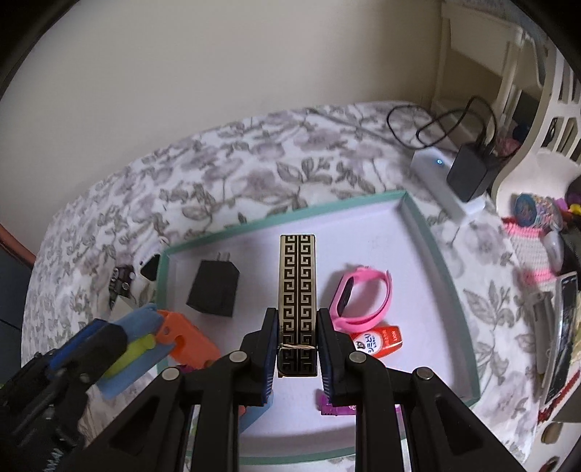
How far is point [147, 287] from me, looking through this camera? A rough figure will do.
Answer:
25 cm
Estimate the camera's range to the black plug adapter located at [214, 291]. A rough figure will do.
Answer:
20 cm
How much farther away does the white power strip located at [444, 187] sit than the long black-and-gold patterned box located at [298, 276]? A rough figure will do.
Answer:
10 cm
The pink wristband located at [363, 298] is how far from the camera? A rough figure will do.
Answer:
20 cm
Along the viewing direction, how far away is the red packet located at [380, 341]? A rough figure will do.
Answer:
16 cm
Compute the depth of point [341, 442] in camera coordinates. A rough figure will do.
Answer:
14 cm
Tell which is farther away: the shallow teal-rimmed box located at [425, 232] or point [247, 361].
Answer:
The shallow teal-rimmed box located at [425, 232]
